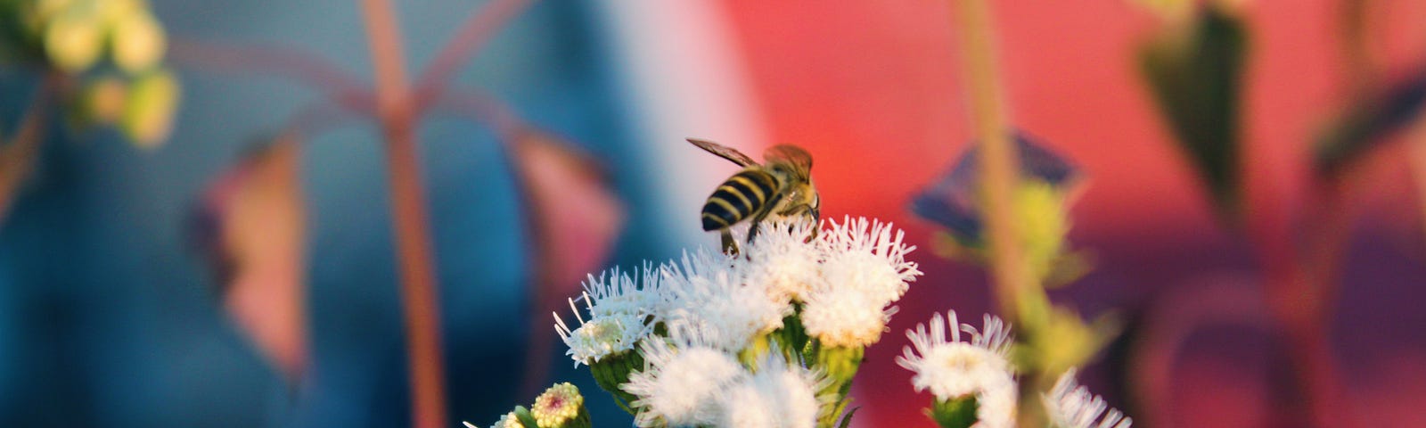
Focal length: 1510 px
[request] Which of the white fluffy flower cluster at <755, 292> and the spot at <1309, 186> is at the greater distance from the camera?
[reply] The spot at <1309, 186> sits farther back.
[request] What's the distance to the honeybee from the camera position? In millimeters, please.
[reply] 153 millimetres, roughly.
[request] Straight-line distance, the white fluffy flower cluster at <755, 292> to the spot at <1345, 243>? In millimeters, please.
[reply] About 125 millimetres.
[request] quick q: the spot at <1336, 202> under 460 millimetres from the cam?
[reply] Yes.
